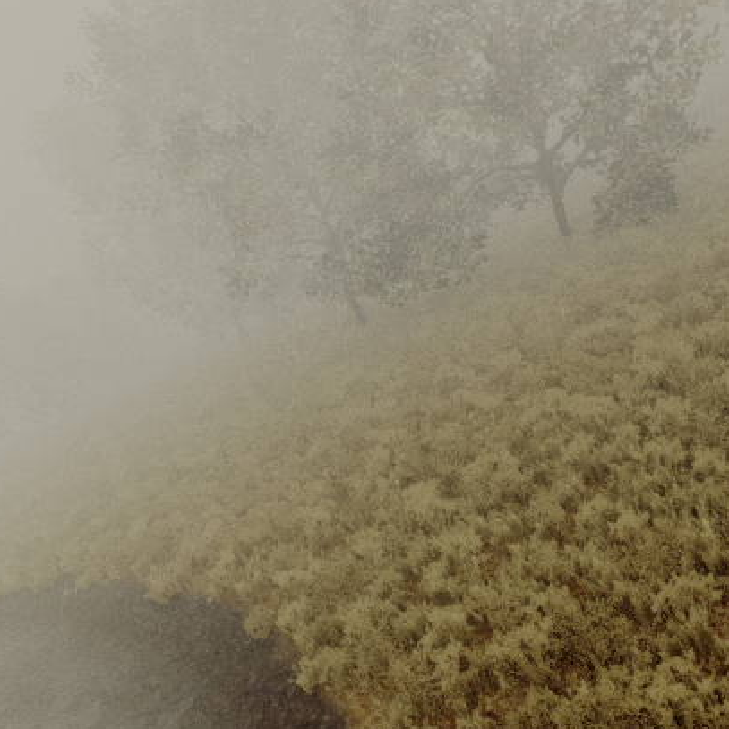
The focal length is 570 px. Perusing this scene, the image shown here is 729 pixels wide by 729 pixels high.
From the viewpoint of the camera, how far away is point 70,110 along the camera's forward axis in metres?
32.7

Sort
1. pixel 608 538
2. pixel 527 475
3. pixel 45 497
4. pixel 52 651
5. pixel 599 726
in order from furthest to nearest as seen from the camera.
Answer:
pixel 45 497 → pixel 52 651 → pixel 527 475 → pixel 608 538 → pixel 599 726

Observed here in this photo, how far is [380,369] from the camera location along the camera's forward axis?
53.4 feet

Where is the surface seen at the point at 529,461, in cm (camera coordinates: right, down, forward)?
(235, 141, 854)

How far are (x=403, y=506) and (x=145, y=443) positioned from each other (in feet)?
51.7

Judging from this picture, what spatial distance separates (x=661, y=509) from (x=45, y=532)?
15.1 meters

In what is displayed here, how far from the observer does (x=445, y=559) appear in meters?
6.82

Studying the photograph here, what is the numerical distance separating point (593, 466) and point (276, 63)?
20.3 m

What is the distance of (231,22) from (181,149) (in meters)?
5.65

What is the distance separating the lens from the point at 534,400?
33.3 ft

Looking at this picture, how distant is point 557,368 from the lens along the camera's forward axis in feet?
36.9

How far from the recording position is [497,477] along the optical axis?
8082 mm

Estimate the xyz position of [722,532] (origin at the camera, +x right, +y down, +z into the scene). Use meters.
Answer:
(3.58, 1.70, 6.09)

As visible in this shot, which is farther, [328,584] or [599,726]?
[328,584]

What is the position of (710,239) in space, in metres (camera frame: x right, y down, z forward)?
(8.71, -3.19, 15.34)

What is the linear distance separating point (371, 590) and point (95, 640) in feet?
18.0

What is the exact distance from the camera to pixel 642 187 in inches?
785

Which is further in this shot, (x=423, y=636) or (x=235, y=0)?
(x=235, y=0)

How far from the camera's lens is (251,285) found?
22.1 metres

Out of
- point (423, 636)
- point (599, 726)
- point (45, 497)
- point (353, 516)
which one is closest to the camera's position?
point (599, 726)

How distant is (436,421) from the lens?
1131 cm

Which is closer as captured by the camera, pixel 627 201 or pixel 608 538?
pixel 608 538

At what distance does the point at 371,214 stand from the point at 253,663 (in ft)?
62.9
